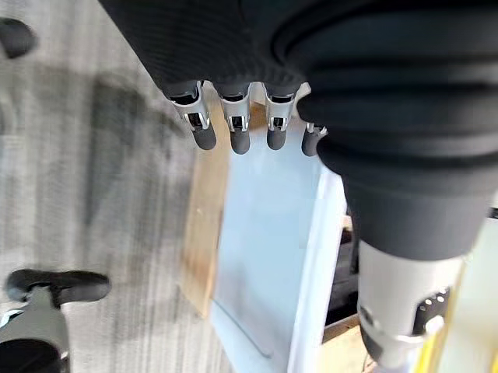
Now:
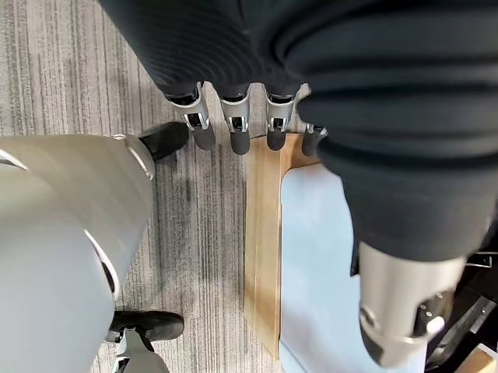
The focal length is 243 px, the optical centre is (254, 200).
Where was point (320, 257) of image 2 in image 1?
[258, 214]
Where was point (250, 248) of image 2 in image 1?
[192, 214]
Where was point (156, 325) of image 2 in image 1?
[74, 284]
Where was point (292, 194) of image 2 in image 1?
[239, 157]
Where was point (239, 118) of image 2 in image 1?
on the gripper
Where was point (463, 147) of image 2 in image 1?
on the gripper
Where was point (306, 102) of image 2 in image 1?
on the gripper
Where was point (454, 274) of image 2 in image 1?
on the gripper
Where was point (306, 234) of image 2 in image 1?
[249, 193]
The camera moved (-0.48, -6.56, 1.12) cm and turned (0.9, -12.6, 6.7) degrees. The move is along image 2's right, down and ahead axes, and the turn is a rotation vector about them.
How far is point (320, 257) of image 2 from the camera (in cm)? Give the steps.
Match in image 1: (258, 214)
Lens distortion: small
Without the rotation = (258, 214) rotated by (-0.9, 12.6, -6.7) degrees = (314, 215)
Parallax in y = 215 - 257 = -42 px
Pixels from centre = 215 - 200 = 15 px
Depth = (focal length · move down - pixels from centre · move ahead) / parallax = (243 · (-6.56) - 15 · 1.12) / (-42) = (-1594.08 - 16.8) / (-42) = -1610.88 / (-42) = 38.4 cm
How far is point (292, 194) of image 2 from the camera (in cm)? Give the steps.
Match in image 1: (239, 157)
Lens distortion: small
Without the rotation = (239, 157) rotated by (-0.9, 12.6, -6.7) degrees = (288, 159)
Parallax in y = 159 - 194 = -35 px
Pixels from centre = 159 - 200 = -41 px
Depth = (focal length · move down - pixels from centre · move ahead) / parallax = (243 · (-6.56) - (-41) · 1.12) / (-35) = (-1594.08 - (-45.92)) / (-35) = -1548.16 / (-35) = 44.2 cm
